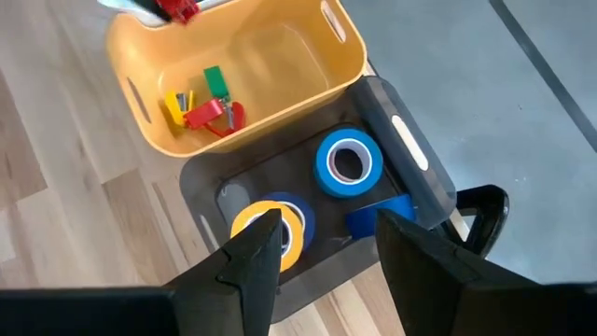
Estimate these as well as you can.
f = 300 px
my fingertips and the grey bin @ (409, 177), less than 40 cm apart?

yes

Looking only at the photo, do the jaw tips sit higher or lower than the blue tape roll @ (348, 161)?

lower

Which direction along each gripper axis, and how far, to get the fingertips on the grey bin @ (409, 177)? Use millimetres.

right 94 mm; down 59 mm; forward 180 mm

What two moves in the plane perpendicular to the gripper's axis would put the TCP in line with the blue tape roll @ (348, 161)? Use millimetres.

right 35 mm; down 47 mm

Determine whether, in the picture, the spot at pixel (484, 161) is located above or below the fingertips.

above

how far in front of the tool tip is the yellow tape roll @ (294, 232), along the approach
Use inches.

~4.9 in

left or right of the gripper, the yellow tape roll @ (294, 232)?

left

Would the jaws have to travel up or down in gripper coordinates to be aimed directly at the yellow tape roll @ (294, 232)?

down

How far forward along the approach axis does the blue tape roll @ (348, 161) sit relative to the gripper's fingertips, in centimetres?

~19.6 cm

